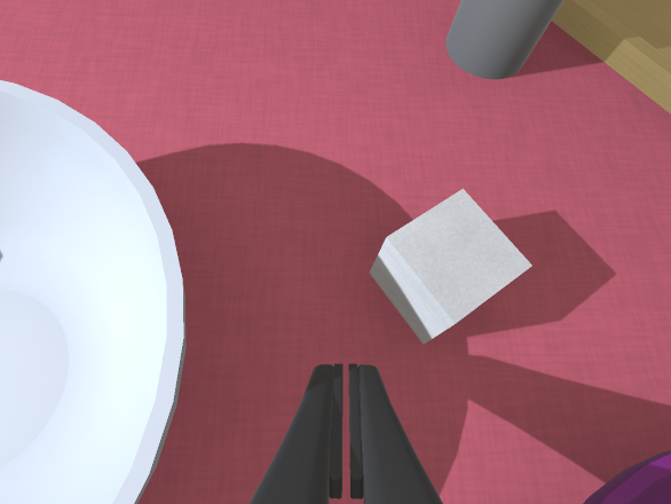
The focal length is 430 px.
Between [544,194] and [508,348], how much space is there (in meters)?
0.058

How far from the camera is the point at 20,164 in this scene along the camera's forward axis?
0.355 feet

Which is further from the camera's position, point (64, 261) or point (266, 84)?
point (266, 84)

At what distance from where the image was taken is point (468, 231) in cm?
11.0

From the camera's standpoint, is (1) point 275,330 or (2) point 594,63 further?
(2) point 594,63

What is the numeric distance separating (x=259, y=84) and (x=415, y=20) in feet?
0.242

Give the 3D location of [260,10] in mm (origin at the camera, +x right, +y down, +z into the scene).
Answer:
(-30, -98, 171)

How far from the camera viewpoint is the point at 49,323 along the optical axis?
0.113 metres

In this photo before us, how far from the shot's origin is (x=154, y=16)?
6.47 inches

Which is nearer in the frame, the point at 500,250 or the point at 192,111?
the point at 500,250

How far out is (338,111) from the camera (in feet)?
0.507

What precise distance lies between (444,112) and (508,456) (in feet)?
0.378

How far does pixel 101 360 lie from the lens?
11.0cm

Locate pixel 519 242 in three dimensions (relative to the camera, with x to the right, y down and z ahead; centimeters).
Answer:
(6.0, -0.3, 14.0)

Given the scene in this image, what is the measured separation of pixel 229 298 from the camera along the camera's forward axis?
12.4 centimetres

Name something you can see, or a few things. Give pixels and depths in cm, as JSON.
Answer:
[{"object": "block", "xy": [445, 265], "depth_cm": 10.6}]

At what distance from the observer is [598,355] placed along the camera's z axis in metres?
0.128

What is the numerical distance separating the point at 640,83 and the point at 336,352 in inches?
6.41
